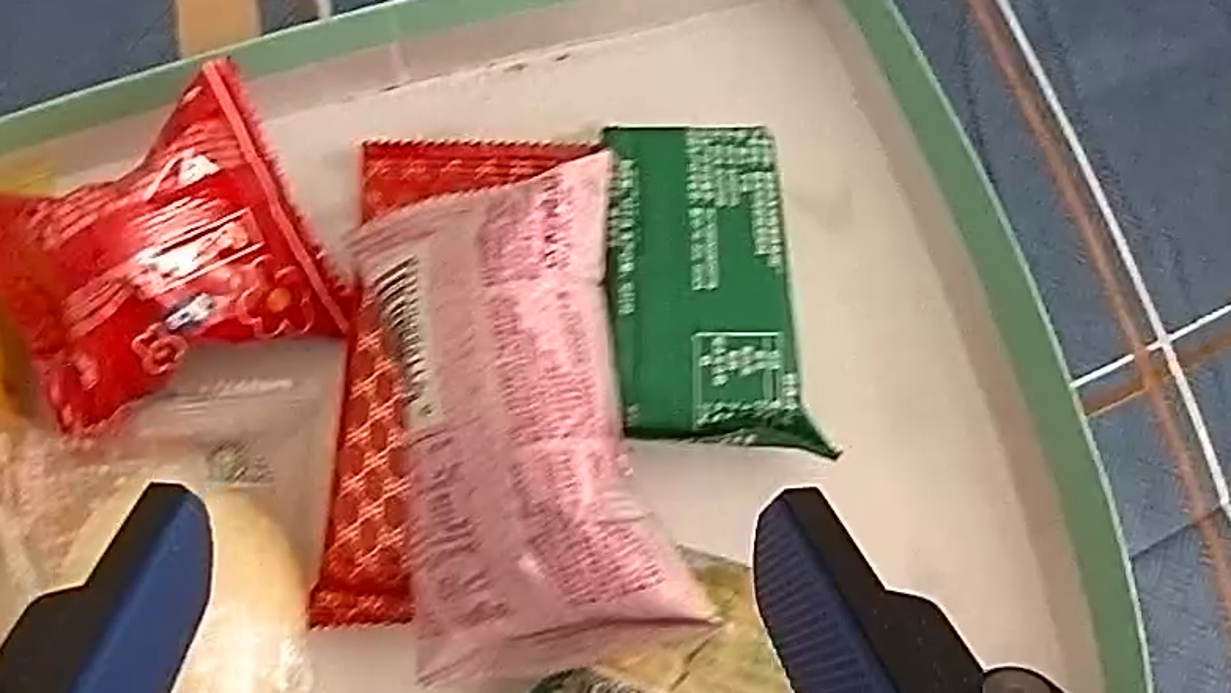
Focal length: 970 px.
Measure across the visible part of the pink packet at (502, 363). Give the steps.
True span ≈ 9.5 cm
Edge pixels: (466, 194), (568, 664)
Span in the image = √((568 - 466)² + (664 - 194)²) = 481 px
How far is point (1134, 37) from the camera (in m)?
0.248
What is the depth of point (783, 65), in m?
0.254
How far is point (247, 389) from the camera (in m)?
0.228
